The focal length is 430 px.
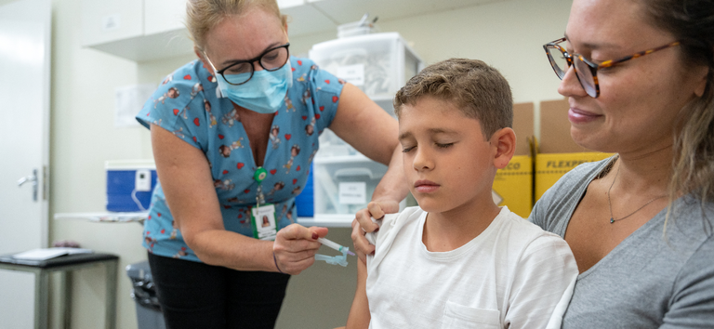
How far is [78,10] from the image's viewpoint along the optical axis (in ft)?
10.2

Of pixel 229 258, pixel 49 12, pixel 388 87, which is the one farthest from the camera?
pixel 49 12

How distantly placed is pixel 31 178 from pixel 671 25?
3.64 meters

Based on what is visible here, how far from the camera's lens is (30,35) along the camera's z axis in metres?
3.01

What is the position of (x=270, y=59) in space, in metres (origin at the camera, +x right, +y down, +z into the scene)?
(-0.22, -0.26, 1.07)

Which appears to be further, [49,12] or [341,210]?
[49,12]

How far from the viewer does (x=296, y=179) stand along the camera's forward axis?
127cm

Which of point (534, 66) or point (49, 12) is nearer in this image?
point (534, 66)

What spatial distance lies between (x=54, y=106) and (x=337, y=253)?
98.9 inches

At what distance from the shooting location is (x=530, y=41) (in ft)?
6.75

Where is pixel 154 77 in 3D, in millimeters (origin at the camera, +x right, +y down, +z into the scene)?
(-1398, -601, 2990)

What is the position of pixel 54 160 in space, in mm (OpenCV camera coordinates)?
(-2250, -31, 3215)

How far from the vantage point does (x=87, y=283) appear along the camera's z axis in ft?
10.1

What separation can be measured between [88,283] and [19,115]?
1288mm

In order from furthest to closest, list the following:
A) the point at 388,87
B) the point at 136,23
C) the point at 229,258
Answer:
the point at 136,23 → the point at 388,87 → the point at 229,258

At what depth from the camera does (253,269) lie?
104cm

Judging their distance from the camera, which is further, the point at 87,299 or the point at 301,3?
the point at 87,299

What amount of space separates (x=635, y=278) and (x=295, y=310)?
209 cm

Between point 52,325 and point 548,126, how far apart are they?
3588mm

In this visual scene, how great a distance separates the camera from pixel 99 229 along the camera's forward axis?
304cm

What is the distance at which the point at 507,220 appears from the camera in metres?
0.75

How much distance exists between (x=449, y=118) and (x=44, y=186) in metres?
3.29

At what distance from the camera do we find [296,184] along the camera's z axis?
50.4 inches
